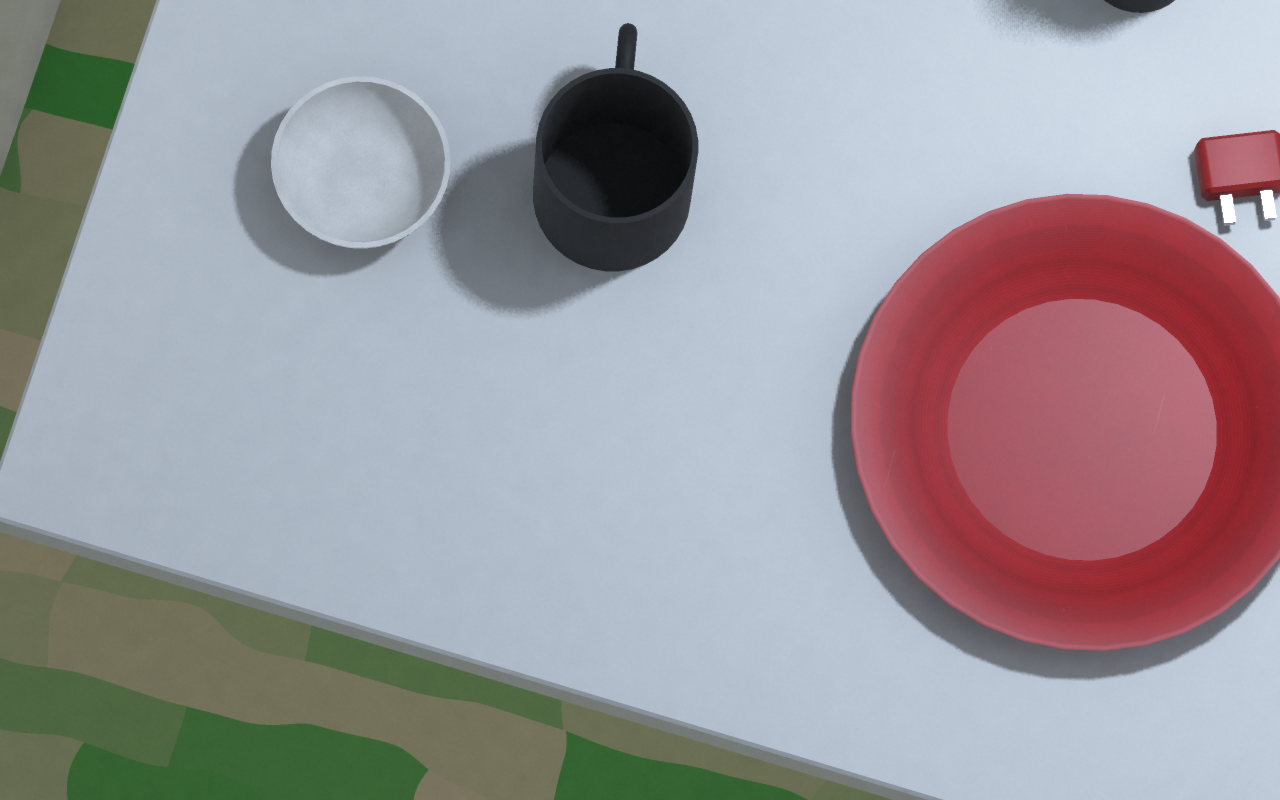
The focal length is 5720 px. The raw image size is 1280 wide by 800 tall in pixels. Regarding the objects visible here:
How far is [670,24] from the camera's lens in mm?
3096

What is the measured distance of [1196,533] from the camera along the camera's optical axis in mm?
3026

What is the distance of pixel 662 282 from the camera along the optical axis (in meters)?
3.059

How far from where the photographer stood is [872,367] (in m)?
3.029

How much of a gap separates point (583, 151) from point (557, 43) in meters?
0.064

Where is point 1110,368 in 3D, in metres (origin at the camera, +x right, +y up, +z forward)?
(0.251, 0.017, 3.051)

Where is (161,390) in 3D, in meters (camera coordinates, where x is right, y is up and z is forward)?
(-0.254, 0.005, 3.034)

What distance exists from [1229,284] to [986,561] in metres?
0.201

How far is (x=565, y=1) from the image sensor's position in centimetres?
309.7

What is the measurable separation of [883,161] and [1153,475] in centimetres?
22.5

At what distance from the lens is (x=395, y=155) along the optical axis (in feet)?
10.063

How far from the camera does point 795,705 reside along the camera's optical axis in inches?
118.20

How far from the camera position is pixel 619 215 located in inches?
120.60

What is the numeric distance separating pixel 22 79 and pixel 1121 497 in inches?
43.40
